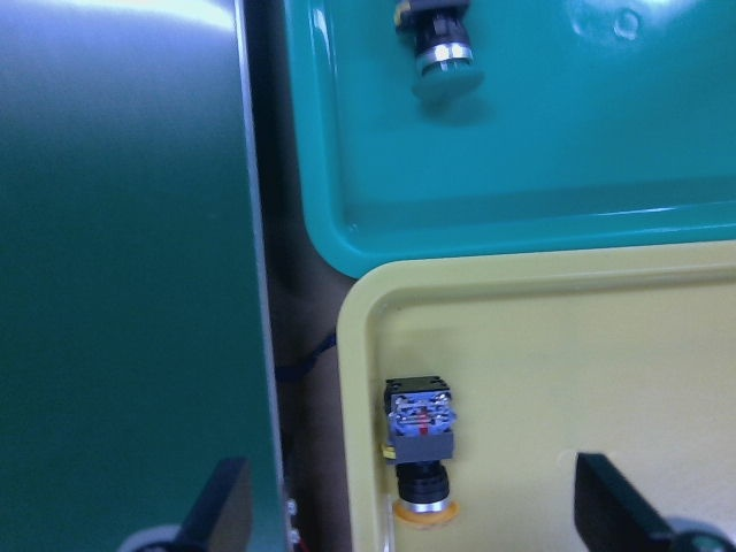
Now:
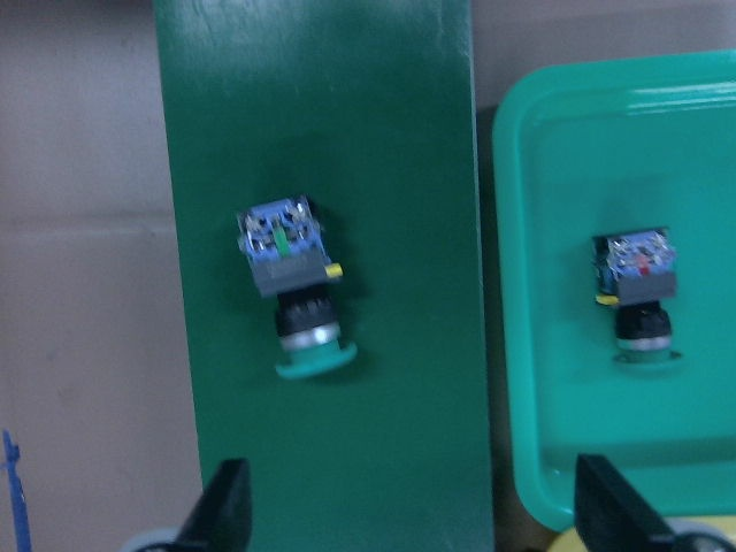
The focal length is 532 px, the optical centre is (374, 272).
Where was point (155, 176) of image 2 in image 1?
out of view
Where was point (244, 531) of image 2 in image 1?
on the gripper
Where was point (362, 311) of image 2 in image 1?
out of view
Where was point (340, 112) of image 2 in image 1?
out of view
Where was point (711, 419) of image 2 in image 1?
[525, 170]
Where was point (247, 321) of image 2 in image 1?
out of view
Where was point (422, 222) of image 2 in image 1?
out of view
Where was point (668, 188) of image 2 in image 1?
out of view
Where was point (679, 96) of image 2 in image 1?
out of view
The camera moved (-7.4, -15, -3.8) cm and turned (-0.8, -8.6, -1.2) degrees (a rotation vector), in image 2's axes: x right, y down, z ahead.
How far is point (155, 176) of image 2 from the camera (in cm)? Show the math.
Match in image 1: out of view, so can't triangulate
Estimated depth ≈ 33.1 cm
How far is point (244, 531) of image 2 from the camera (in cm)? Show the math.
Match in image 1: it moves with the camera, so can't triangulate
Estimated depth ≈ 13.8 cm
